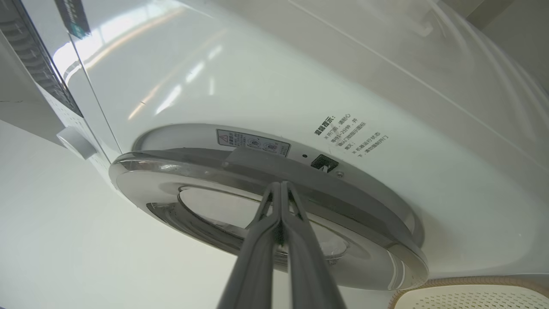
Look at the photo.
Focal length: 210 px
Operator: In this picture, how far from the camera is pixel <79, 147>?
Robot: 28.8 centimeters
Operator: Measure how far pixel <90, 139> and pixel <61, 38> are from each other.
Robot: 16.4 centimeters
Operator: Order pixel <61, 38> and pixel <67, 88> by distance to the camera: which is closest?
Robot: Pixel <61, 38>
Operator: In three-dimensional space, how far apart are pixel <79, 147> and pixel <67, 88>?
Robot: 11.2 centimeters
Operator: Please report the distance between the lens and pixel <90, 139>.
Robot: 28.5 centimeters
